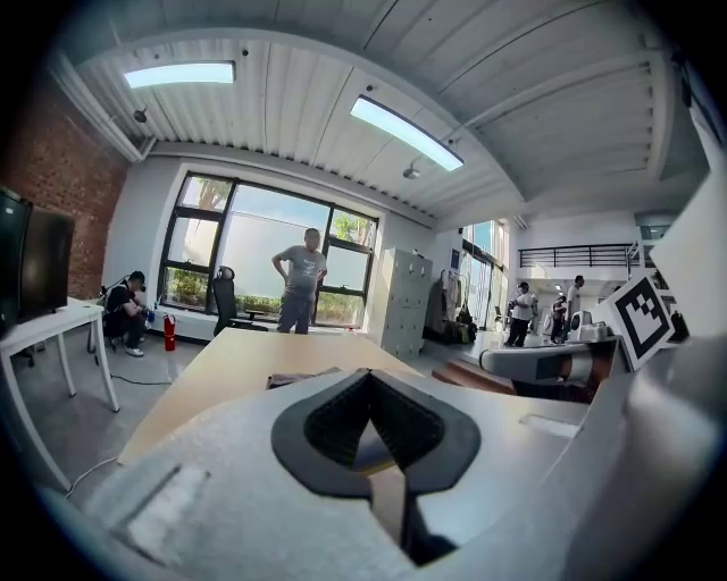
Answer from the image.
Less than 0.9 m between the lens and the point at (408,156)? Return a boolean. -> False
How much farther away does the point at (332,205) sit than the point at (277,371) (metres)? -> Roughly 2.17 m.
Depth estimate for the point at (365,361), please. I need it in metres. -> The camera is 0.85 m from the point at (365,361).
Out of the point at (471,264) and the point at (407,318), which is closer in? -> The point at (407,318) is closer to the camera.
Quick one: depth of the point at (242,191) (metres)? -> That's 2.15 m.
